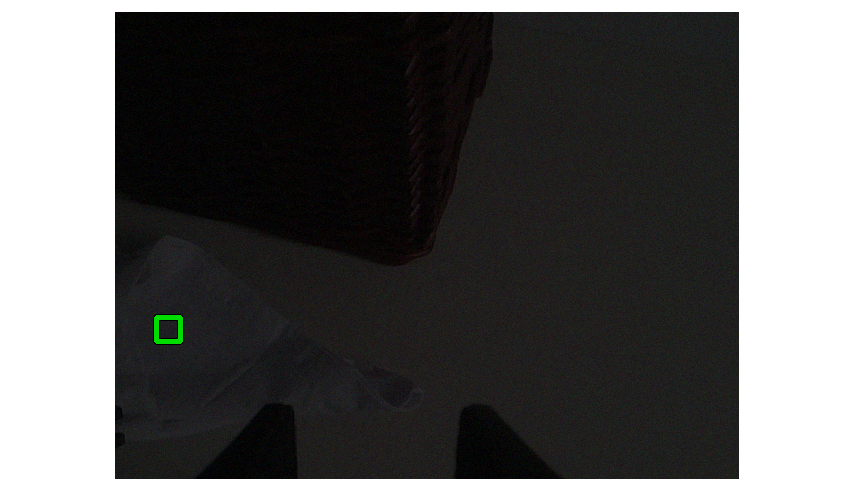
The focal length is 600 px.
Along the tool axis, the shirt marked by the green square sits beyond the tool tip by 11.1 inches.
